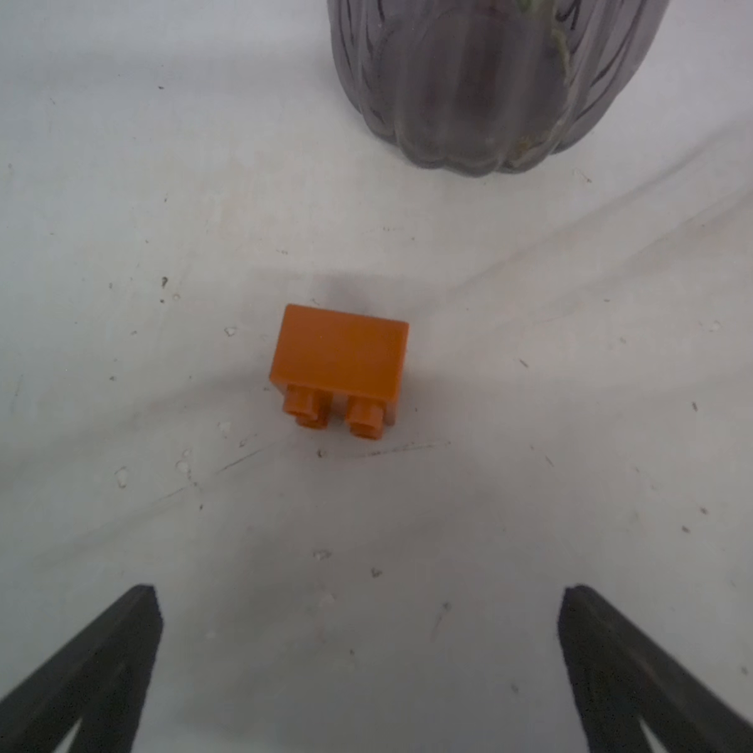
> Is the vase located at <484, 84> right of the gripper or left of it? Answer in a sentence.
To bring the tool in line with the vase located at <484, 84>, nudge it right.
> Compute the distance between the fingertips and the orange brick located at <337, 366>. Roughly is fine. Answer in a sentence.
From the fingertips, the distance to the orange brick located at <337, 366> comes to 5 cm.
> Homework: in the wrist camera image, how far above or below the gripper axis is the vase located at <484, 84>? Roughly is fine. Answer in a sentence.
In the gripper's frame, the vase located at <484, 84> sits relative to its pointing line, up or down, at 10 cm up.
> What's the approach distance from the fingertips to the vase located at <484, 84>? Roughly is fine. Answer in a sentence.
Along the tool axis, the vase located at <484, 84> sits beyond the tool tip by 8 cm.
